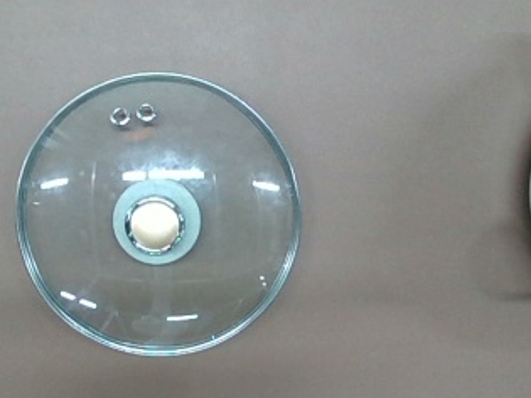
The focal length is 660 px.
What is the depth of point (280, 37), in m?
0.54
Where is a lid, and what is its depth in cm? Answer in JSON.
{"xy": [159, 196], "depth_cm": 53.9}
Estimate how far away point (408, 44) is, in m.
0.54
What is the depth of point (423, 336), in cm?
58.7
